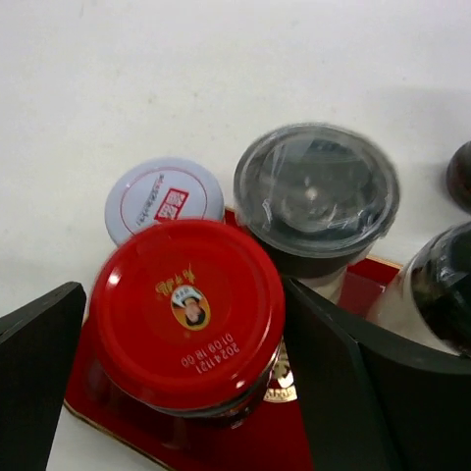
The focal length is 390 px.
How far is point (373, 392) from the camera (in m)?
0.070
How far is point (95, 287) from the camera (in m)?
0.137
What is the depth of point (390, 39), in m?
0.382
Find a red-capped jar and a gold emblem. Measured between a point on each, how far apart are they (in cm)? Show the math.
Red-capped jar: pixel (187, 303), depth ≈ 12.9 cm
Gold emblem: pixel (282, 390), depth ≈ 23.7 cm
Difference in the image plane ≈ 9.1 cm
Depth difference = 23.7 - 12.9 = 10.8 cm
Distance = sqrt(difference in the image plane^2 + depth difference^2) = sqrt(9.1^2 + 10.8^2) = 14.1 cm
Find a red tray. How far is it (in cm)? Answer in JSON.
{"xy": [271, 439], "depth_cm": 22.5}
